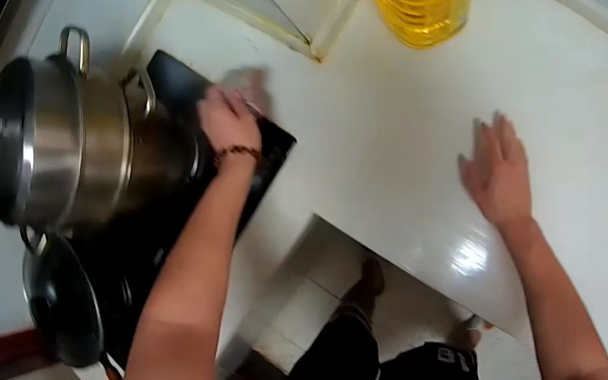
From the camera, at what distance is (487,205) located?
18.57 inches

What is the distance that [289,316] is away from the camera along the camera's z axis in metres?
1.417

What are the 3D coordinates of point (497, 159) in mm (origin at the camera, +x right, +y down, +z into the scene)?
(280, -39, 480)

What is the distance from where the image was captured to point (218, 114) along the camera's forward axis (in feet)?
1.646

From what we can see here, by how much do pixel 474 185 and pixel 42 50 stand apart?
832mm

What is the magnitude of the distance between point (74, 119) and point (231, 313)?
1.604ft

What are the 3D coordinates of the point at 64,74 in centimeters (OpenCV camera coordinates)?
(-32.1, -14.4, 39.6)

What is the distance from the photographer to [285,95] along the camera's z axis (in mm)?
681

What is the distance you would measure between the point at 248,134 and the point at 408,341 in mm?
1253

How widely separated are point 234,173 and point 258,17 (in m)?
0.385

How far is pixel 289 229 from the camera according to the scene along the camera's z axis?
676mm

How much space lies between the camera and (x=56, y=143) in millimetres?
367

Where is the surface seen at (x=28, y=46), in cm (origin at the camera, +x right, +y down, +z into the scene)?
(-54.9, -26.6, 53.3)

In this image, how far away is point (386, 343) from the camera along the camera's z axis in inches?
57.58

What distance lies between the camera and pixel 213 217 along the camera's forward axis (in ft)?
1.396

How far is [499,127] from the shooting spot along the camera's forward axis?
510 millimetres
